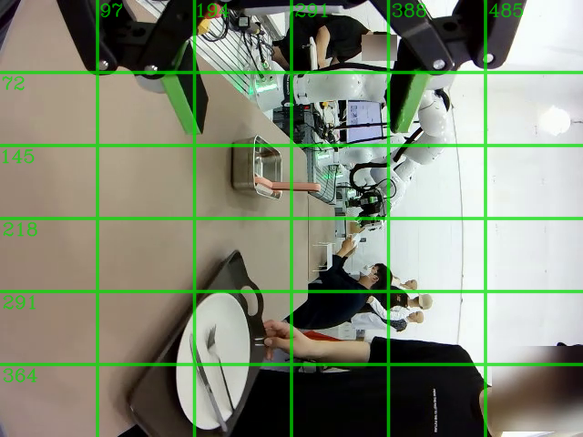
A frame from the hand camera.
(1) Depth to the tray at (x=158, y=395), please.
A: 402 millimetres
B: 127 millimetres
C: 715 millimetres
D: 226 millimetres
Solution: A
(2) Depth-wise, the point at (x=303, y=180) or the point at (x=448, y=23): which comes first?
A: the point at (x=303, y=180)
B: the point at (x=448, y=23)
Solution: B
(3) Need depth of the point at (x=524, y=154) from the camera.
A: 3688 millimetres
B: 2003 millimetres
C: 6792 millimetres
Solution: A
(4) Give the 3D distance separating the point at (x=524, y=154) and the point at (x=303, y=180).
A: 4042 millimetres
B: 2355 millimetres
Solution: A
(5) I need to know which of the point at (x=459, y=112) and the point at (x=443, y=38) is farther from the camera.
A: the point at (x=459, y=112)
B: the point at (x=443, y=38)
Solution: A
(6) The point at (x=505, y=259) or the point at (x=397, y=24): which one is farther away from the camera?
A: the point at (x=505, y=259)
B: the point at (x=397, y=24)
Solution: A
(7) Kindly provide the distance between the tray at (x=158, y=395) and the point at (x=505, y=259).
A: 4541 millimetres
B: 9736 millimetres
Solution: A
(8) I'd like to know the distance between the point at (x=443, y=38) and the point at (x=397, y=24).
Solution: 20 millimetres.
